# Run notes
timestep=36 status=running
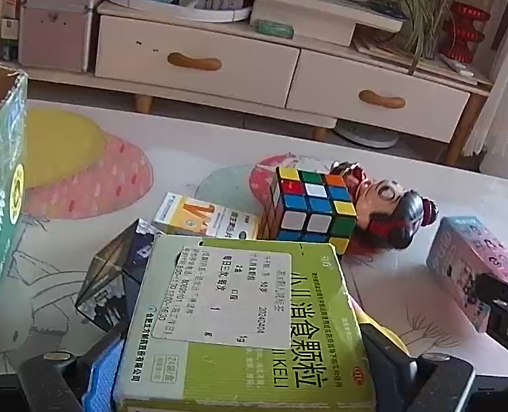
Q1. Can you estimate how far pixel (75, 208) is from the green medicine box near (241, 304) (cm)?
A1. ~23.6 centimetres

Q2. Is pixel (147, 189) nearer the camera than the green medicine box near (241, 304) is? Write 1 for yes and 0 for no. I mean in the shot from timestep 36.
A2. 0

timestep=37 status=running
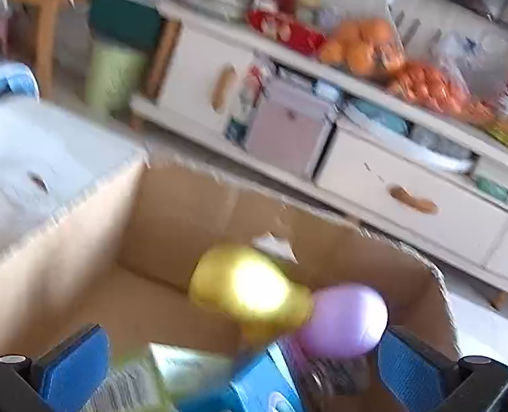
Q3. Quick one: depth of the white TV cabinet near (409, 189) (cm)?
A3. Roughly 127.3 centimetres from the viewpoint.

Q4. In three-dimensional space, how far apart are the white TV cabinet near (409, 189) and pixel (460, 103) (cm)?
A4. ~26.5 centimetres

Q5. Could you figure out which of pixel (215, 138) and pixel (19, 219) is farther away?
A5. Pixel (215, 138) lies farther out.

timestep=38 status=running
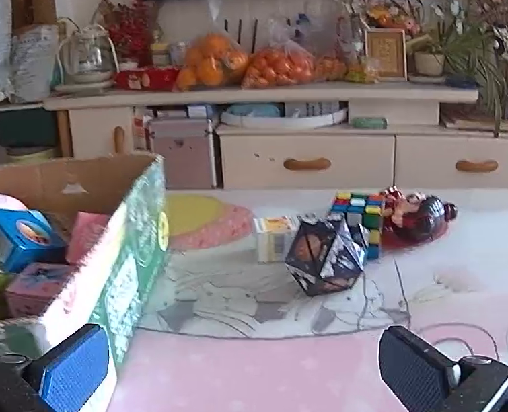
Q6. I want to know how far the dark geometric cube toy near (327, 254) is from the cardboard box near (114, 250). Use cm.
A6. Approximately 16.2 centimetres.

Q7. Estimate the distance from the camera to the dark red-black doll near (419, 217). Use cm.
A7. The depth is 46.5 centimetres.

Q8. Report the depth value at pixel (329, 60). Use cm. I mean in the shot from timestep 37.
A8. Pixel (329, 60) sits about 122.8 centimetres away.

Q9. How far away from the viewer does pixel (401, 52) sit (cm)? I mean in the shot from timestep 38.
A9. 147.3 centimetres from the camera.

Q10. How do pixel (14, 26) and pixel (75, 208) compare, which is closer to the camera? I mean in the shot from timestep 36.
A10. The nearer one is pixel (75, 208).

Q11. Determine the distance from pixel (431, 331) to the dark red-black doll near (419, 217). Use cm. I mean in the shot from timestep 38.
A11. That's roughly 13.9 centimetres.

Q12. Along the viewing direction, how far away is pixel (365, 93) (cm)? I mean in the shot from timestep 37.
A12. 121.5 centimetres or so.

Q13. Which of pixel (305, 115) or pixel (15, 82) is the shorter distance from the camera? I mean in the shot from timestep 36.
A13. Pixel (15, 82), by the look of it.

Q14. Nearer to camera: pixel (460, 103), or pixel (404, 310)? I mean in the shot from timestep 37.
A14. Pixel (404, 310).

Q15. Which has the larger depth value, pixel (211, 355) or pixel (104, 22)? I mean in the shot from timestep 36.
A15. Probably pixel (104, 22).

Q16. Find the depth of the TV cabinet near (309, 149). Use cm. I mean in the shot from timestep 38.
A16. 146.2 centimetres or so.

